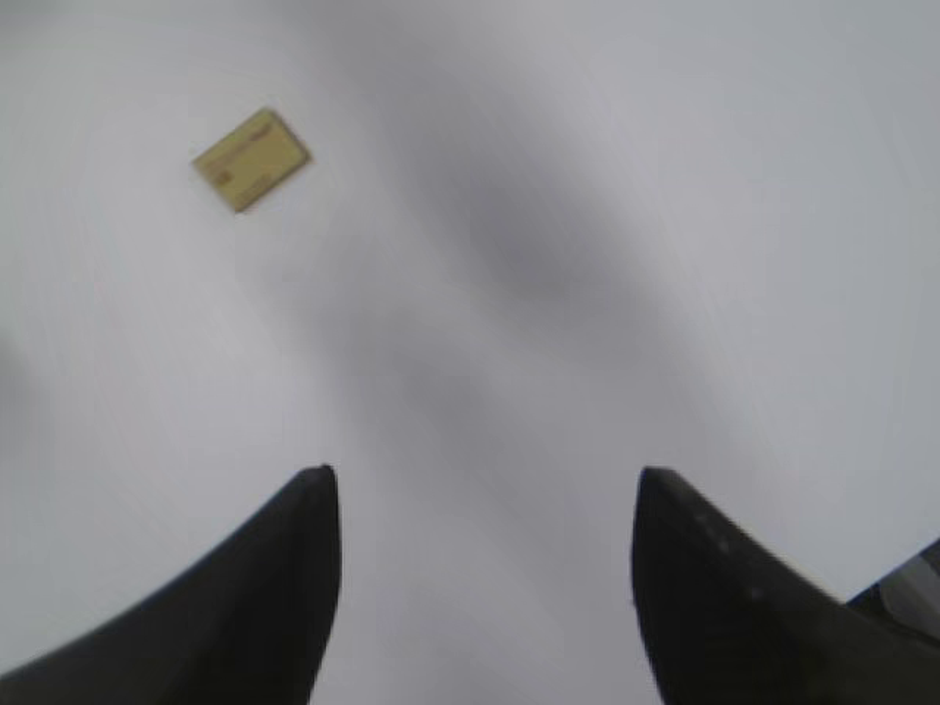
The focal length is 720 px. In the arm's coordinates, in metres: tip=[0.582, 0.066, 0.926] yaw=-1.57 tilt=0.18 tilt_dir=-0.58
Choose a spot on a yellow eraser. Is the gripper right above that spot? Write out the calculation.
Yellow eraser: at (250, 159)
Spot straight below the gripper: (442, 335)
Offset right in the picture: about -0.065 m
Offset up in the picture: about 0.061 m
Picture right, in the arm's axes = (cos(yaw), sin(yaw)) = (cos(-1.57), sin(-1.57)) = (0.001, -1.000)
Picture up, in the arm's axes = (-sin(yaw), cos(yaw)) = (1.000, 0.001)
Move = offset right * picture right + offset up * picture up = -0.065 * (0.001, -1.000) + 0.061 * (1.000, 0.001) = (0.061, 0.065) m
Goal = tip + move = (0.582, 0.066) + (0.061, 0.065) = (0.643, 0.131) m
Distance to move = sqrt(0.061^2 + 0.065^2) = 0.089 m
Lined up (within 0.02 m)? 0.089 >= 0.02, so no
